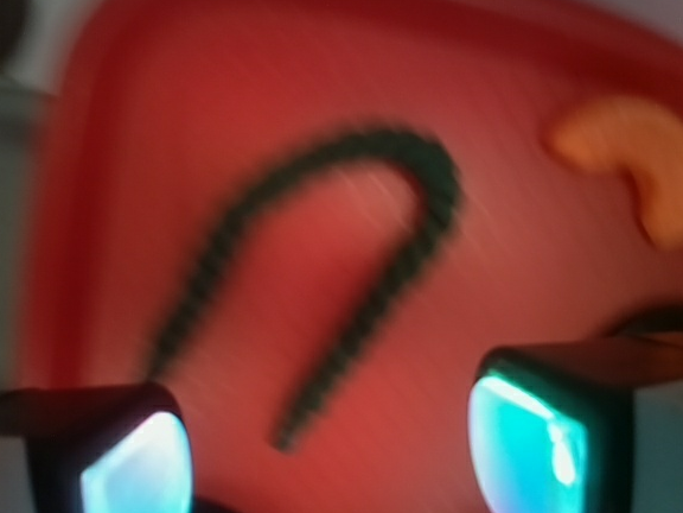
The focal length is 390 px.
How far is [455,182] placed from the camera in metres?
0.12

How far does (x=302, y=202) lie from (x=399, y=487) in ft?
0.36

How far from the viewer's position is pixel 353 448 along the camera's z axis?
0.14m

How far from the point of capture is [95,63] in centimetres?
11.0

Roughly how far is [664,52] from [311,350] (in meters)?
0.15

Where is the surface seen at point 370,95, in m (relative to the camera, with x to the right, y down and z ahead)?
(0.009, -0.049, 0.120)

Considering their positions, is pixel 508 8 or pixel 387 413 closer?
pixel 508 8

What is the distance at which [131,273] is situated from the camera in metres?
0.12

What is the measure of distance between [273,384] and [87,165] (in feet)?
0.30

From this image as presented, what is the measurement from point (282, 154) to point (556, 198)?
0.294ft

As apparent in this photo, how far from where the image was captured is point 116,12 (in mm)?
108

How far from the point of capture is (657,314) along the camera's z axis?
13.4 cm

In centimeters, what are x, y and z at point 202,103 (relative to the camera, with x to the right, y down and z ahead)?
(-4.3, -4.7, 11.9)

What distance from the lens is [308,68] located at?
0.389 ft

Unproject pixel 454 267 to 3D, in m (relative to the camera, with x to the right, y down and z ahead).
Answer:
(0.037, 0.004, 0.129)

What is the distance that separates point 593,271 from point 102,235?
0.16 metres

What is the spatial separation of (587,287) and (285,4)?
0.438 ft

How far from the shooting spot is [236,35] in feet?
0.38

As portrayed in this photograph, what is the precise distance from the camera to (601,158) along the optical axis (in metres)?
0.12
